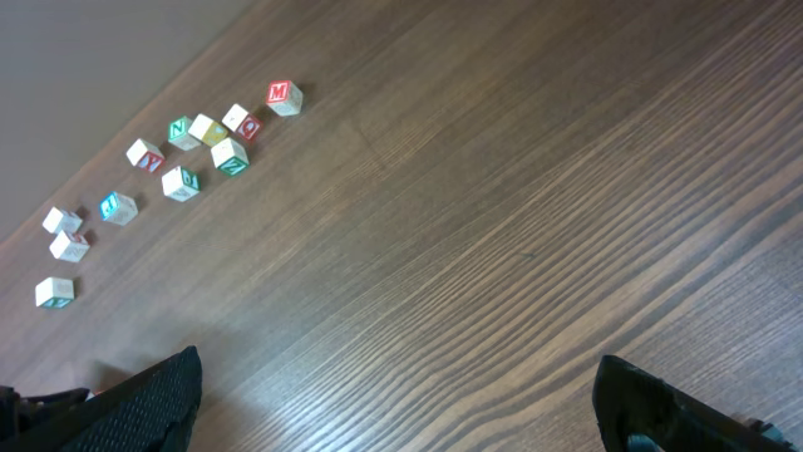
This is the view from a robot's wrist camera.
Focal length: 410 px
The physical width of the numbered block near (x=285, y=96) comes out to four centimetres.
